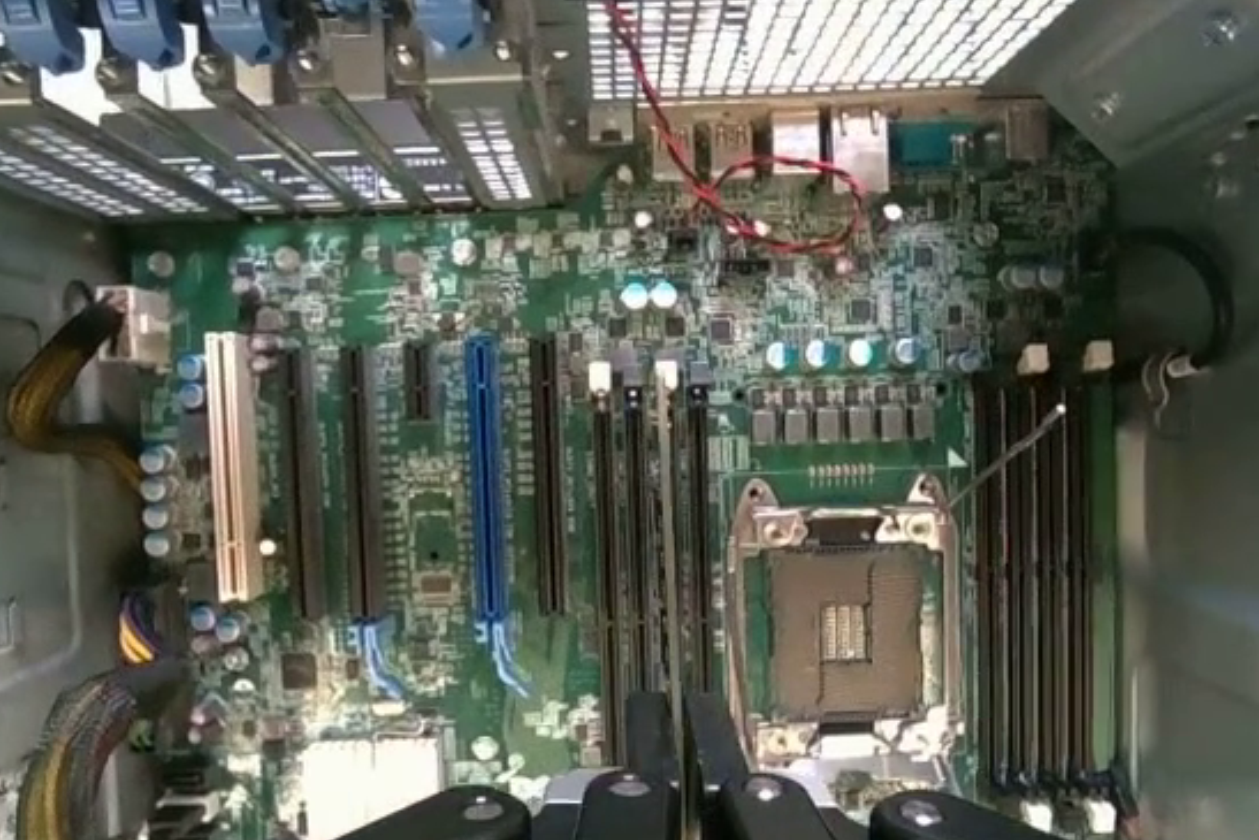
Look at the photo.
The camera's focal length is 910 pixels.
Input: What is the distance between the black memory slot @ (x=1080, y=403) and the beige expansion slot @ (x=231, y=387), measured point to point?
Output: Approximately 27.3 cm.
